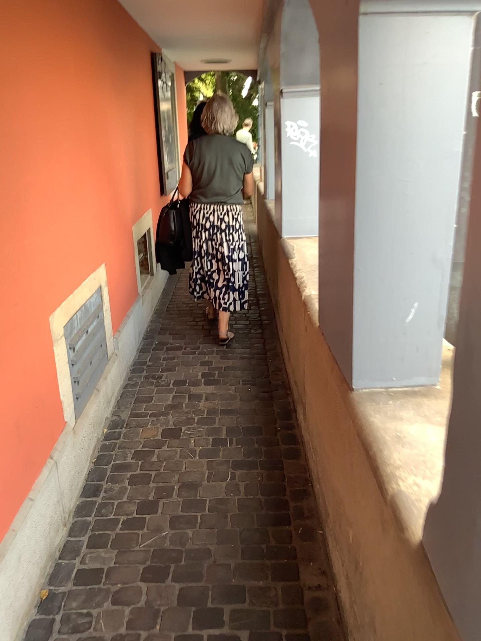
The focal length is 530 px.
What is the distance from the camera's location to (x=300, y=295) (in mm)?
3191

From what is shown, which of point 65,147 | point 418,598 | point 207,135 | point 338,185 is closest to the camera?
point 418,598

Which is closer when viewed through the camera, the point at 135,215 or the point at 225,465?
the point at 225,465

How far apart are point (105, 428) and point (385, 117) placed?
6.70 ft

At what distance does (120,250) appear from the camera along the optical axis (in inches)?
130

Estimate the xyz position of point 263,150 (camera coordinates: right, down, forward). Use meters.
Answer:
(0.16, -1.13, 3.69)

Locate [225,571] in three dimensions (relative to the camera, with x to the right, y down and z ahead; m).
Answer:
(-0.05, 0.88, 1.82)

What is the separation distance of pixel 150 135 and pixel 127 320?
74.4 inches

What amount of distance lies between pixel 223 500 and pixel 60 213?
52.4 inches

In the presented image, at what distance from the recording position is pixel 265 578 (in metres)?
1.79

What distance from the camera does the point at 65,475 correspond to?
78.1 inches

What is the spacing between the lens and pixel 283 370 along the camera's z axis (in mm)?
3287

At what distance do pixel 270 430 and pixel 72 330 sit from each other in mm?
1091

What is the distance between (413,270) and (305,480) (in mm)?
1249

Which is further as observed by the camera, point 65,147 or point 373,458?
point 65,147

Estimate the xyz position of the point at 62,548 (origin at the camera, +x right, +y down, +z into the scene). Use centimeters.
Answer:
(-64, 85, 194)

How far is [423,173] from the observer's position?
1.29 meters

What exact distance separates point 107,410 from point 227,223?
154cm

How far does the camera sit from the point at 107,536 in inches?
78.6

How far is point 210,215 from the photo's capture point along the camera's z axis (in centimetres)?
360

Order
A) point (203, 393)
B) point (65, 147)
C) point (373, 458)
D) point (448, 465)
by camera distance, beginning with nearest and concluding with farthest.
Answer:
1. point (448, 465)
2. point (373, 458)
3. point (65, 147)
4. point (203, 393)

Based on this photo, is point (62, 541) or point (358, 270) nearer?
point (358, 270)

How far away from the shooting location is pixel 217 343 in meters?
3.78
